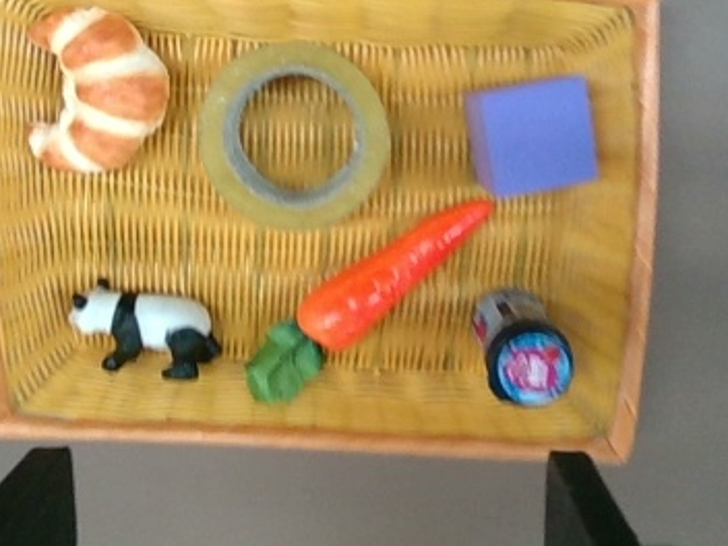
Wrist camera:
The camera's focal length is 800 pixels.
The camera sees point (274, 195) at a depth of 18.9 in.
Seen from the camera, point (602, 468) lies at a depth of 22.7 in.
Seen from the camera, point (232, 261) lies at a depth of 20.9 in.
Point (540, 441) is at a depth of 19.7 in.
The distance between the lens and point (722, 32) is 19.8 in.
The Euclidean distance from point (540, 441) to point (722, 32) measures 11.2 in.
Seen from the camera, point (189, 110) lies at a depth of 20.0 in.
The z-distance from the camera to point (218, 385) is 20.6 in.
